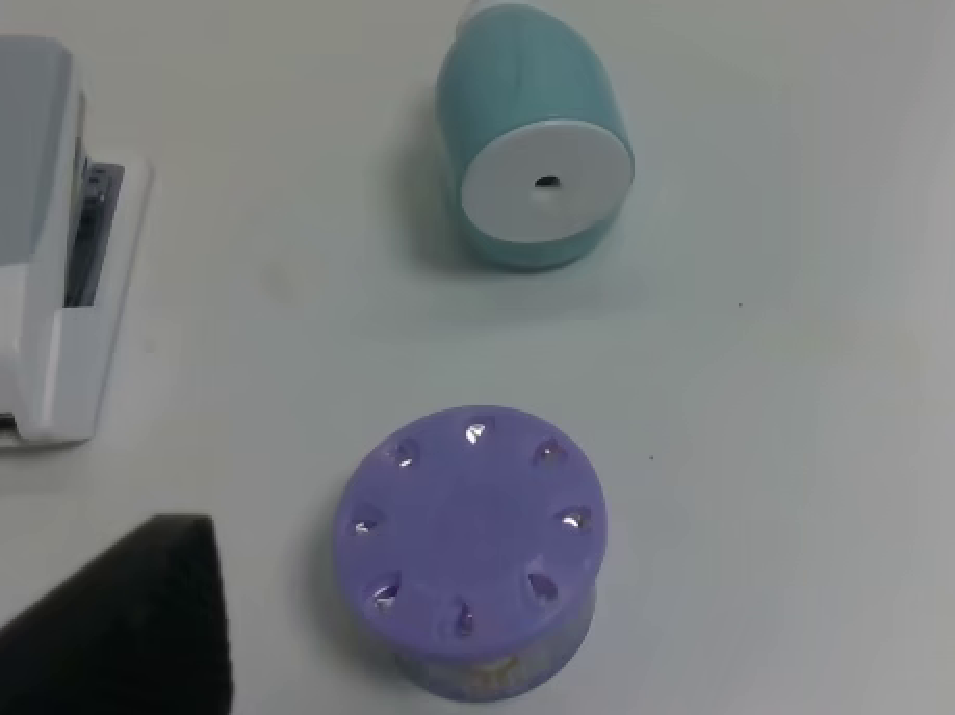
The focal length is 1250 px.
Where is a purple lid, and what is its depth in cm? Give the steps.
Position in the image: (469, 537)
Edges: (337, 567), (601, 501)
Size in the image = sqrt((601 - 337)^2 + (567 - 501)^2) = 272 px
Physical size ≈ 7.4 cm
Distance = focal length * physical size / size in the image = 1250 * 7.4 / 272 = 34.0 cm
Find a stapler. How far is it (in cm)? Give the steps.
Position in the image: (53, 215)
Edges: (56, 42), (56, 443)
Size in the image = 443 - 42 = 401 px
Physical size ≈ 13.6 cm
Distance = focal length * physical size / size in the image = 1250 * 13.6 / 401 = 42.4 cm
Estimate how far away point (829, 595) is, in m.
0.390
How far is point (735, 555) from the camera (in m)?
0.399
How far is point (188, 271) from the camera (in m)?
0.478
